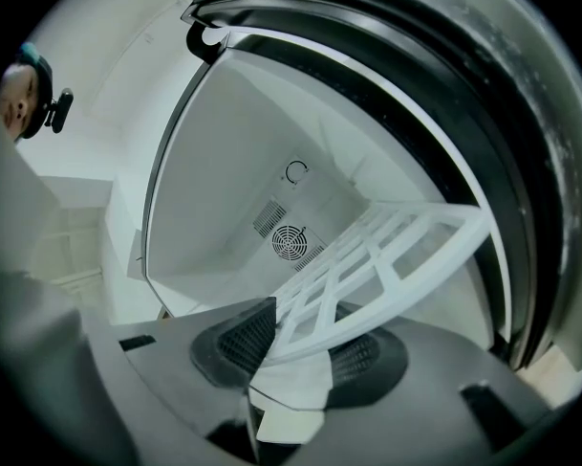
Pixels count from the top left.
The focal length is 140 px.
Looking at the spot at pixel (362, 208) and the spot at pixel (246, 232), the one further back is the spot at pixel (246, 232).
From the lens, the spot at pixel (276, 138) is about 19.7 cm away.
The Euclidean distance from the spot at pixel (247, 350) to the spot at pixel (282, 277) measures 27.3 cm.
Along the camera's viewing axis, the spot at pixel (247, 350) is 7.6 cm out.
